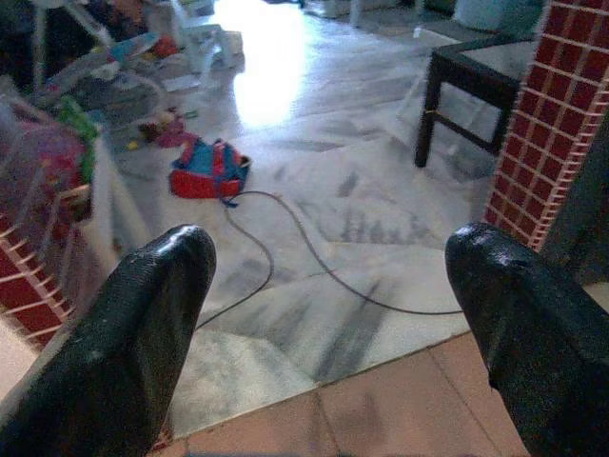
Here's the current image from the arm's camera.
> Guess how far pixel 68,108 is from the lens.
95 cm
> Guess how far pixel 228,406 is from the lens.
83 cm
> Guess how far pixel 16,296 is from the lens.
43 cm
